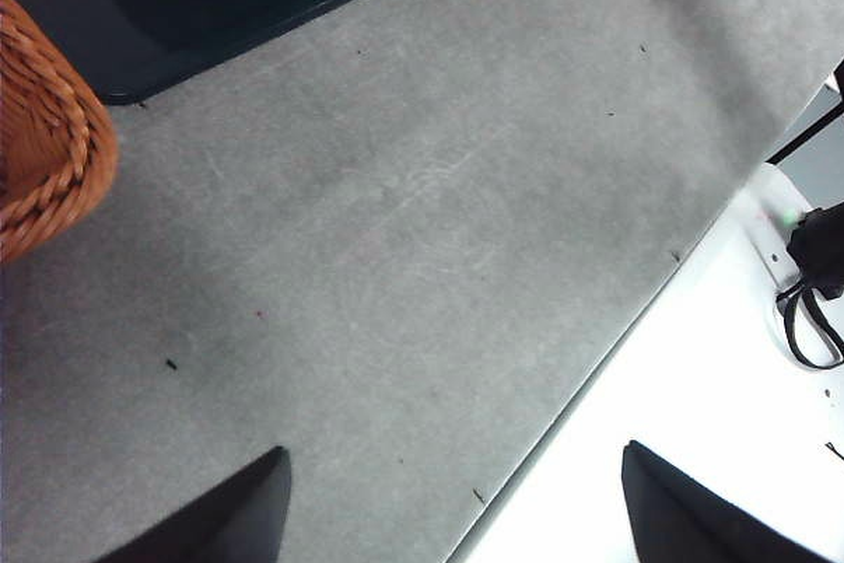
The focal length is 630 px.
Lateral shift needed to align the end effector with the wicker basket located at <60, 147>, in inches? left by 5.6
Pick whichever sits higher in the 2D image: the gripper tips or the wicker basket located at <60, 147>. the wicker basket located at <60, 147>
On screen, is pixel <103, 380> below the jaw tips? no
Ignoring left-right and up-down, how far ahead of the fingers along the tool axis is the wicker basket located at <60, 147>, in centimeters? 12.6
